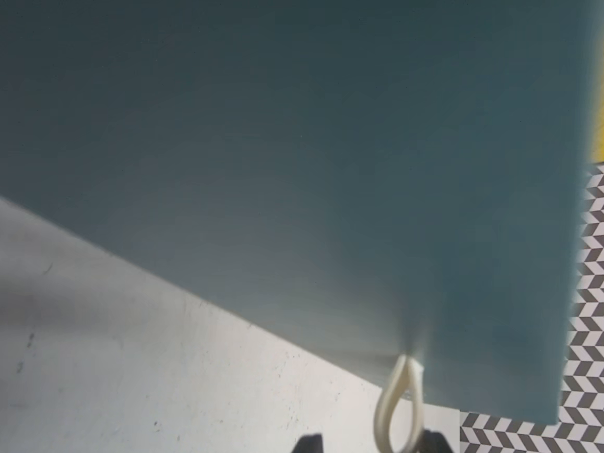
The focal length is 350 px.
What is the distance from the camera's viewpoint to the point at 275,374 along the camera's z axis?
21.4 centimetres

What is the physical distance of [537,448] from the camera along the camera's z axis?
0.572 meters

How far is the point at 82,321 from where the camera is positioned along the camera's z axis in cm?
12.8

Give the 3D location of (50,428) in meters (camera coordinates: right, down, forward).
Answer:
(-0.077, 0.059, 0.117)

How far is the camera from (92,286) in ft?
0.435

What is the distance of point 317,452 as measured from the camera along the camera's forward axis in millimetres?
89

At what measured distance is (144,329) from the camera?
146mm

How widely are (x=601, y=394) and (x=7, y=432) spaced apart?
77.4cm

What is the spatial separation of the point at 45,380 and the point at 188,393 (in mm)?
57

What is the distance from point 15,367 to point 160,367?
0.161 feet

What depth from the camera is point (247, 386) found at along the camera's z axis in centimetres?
19.1

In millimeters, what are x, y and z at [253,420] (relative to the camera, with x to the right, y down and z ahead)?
(-25, 99, 193)

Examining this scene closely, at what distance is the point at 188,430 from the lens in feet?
0.515

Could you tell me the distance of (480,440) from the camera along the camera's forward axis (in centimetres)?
62.4

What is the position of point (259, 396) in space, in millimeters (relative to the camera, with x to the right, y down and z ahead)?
(-23, 90, 199)

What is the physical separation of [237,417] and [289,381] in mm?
49

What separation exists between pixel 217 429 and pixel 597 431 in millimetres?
691
